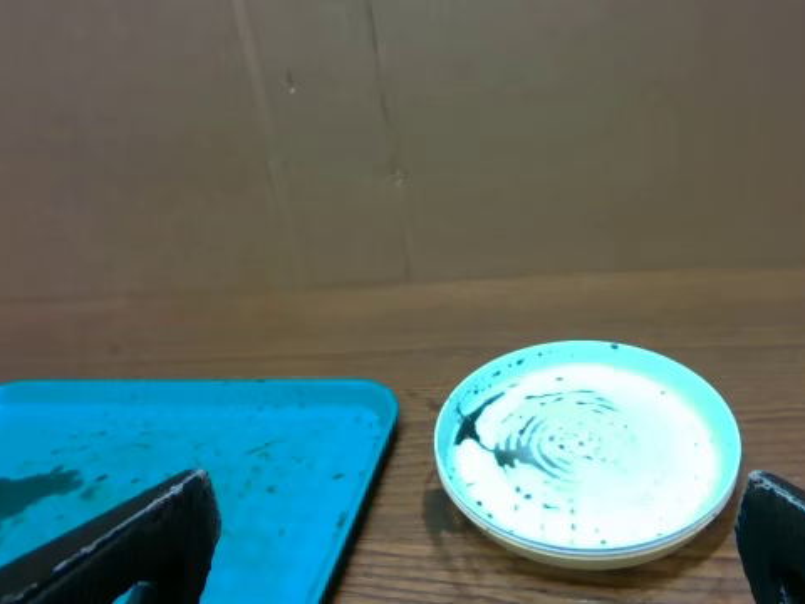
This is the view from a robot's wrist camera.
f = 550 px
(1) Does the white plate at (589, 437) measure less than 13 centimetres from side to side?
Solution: No.
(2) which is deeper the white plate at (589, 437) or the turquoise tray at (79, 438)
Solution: turquoise tray
